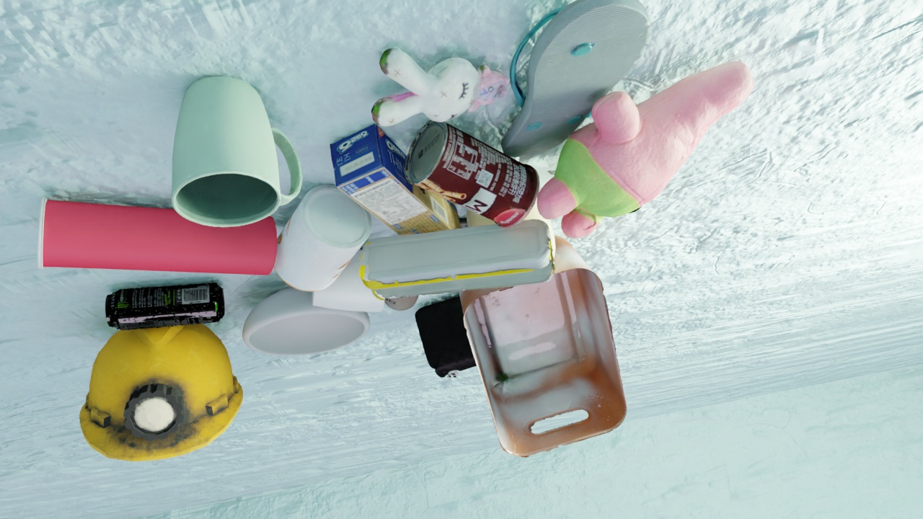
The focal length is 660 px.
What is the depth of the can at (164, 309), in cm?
85.4
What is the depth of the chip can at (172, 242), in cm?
69.2
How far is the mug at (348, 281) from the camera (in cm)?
87.0
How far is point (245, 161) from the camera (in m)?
0.516
